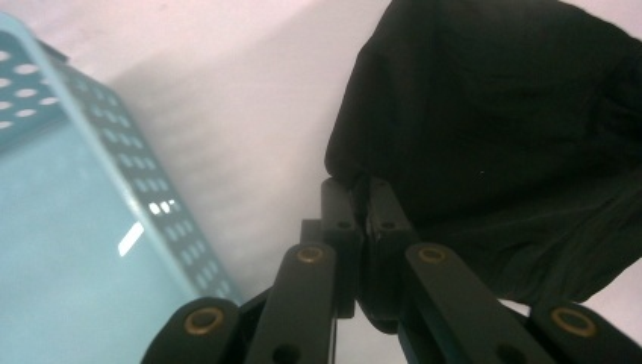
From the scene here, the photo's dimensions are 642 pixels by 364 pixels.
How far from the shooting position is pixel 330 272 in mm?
67

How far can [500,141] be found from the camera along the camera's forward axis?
0.207 m

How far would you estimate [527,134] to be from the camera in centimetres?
20.8

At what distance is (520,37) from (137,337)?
12.50 inches

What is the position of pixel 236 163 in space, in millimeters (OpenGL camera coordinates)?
(-59, 14, -231)

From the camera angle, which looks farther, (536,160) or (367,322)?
(367,322)

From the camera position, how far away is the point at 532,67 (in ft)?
0.669

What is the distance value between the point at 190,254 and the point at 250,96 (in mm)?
115

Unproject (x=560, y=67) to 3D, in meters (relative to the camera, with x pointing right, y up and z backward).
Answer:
(0.151, 0.072, -0.206)

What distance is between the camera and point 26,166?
0.213 m

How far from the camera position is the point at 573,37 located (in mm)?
205

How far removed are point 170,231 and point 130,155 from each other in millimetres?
47

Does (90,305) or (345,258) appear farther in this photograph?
(90,305)

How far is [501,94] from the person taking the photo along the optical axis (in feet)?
0.666

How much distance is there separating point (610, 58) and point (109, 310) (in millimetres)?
365

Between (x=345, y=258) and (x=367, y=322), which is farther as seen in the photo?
(x=367, y=322)

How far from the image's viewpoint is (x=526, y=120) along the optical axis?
0.679ft

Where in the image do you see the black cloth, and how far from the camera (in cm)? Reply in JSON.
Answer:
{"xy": [491, 120], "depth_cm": 20.5}
